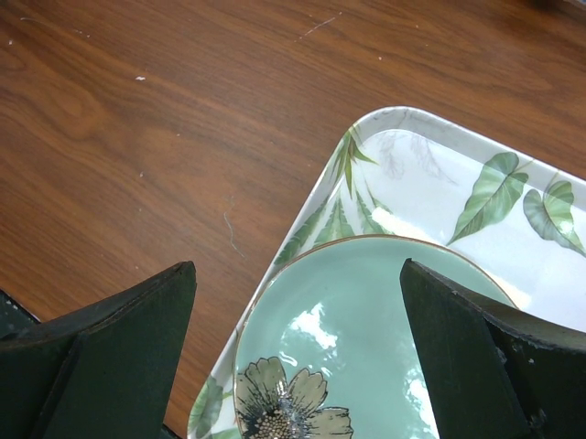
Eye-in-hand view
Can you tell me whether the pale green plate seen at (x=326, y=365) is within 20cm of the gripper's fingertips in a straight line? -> Yes.
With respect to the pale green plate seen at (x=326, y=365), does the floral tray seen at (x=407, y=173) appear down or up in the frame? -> Up.
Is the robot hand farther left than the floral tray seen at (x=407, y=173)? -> Yes.
